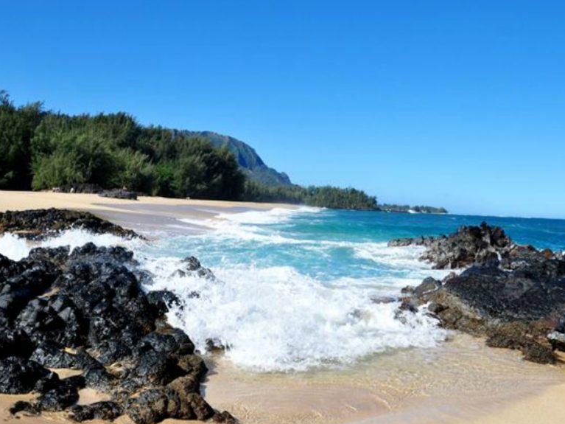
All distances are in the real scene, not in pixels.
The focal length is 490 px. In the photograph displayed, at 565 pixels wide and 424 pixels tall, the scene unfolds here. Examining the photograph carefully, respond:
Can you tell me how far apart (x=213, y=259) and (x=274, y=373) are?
8.08 meters

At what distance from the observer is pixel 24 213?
16.9m

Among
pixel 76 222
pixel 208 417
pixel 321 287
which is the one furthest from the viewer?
pixel 76 222

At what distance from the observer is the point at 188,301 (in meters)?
8.20

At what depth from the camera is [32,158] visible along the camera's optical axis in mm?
40501

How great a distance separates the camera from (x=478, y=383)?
6.30 m

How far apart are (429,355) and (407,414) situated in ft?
7.75

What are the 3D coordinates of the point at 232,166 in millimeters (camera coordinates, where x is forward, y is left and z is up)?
(72956, 7554, 6870)

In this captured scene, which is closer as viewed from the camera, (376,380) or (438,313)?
(376,380)

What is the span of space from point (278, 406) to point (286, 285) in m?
5.37

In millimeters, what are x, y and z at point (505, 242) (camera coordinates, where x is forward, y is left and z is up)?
(20642, -9302, -1286)

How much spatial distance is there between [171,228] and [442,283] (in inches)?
501

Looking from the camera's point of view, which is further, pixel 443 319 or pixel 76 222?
pixel 76 222

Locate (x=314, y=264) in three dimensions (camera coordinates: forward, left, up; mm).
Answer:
(15087, -969, -1609)

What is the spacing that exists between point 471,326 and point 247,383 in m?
4.96

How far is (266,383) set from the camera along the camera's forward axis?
19.0 ft

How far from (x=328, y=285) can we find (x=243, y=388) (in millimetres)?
6279

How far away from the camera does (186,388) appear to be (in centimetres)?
490

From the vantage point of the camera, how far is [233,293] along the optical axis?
29.5 ft

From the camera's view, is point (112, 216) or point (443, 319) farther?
point (112, 216)

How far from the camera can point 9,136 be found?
1543 inches

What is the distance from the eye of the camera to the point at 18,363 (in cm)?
510

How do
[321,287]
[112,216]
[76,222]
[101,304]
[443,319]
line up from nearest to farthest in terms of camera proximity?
[101,304] < [443,319] < [321,287] < [76,222] < [112,216]
